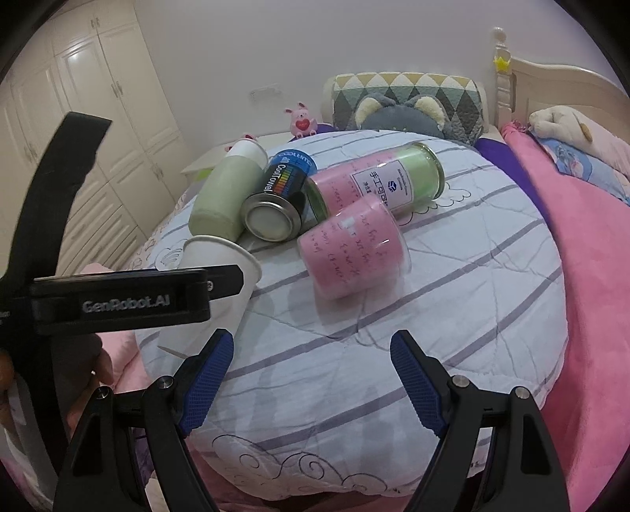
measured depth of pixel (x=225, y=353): 4.1 inches.
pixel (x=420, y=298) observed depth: 6.6 inches.
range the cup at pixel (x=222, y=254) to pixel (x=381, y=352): 5.1 inches.
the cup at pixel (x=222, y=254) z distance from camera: 6.6 inches.
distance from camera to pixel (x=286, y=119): 49.2 inches.
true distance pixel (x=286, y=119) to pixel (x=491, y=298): 57.5 inches.
